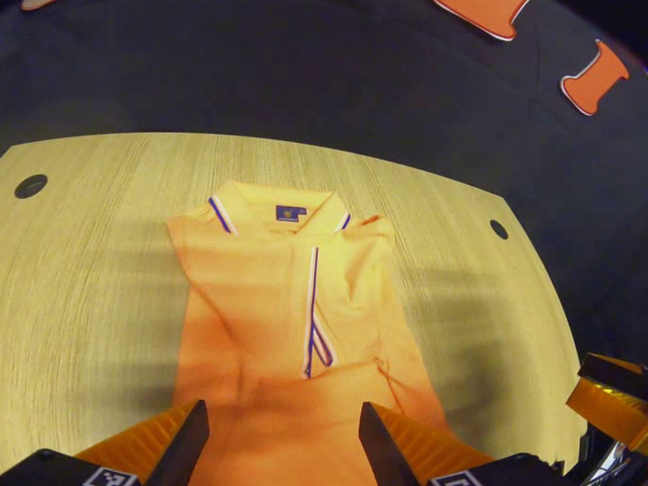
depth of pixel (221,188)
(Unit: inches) 14.2 in.
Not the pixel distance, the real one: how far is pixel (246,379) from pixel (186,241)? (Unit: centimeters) 17.4 cm.
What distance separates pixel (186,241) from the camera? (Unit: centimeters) 29.6 cm.
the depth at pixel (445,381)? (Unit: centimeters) 28.8 cm.
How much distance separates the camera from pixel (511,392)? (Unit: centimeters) 30.9 cm.
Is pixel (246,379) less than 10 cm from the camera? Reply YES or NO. NO.
